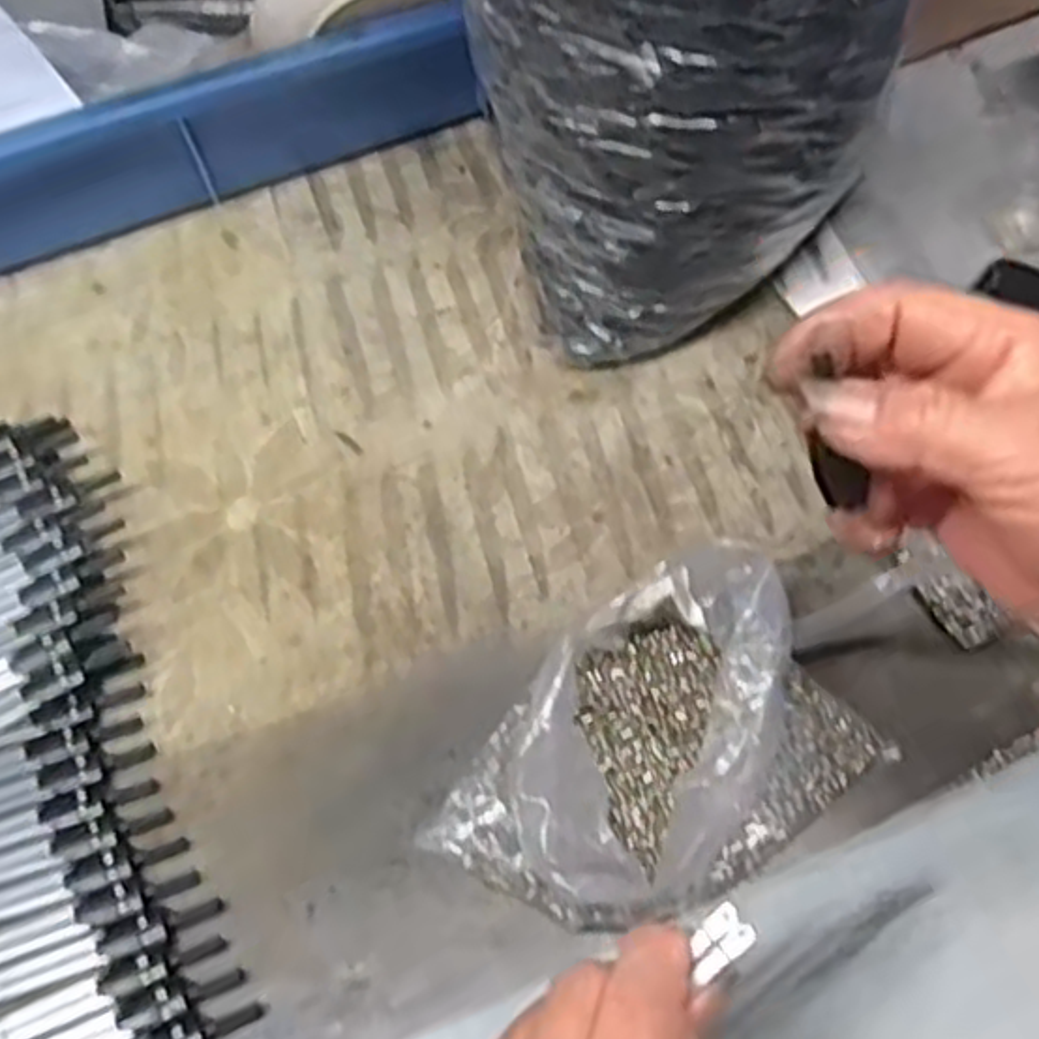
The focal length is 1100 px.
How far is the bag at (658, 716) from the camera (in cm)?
39.0
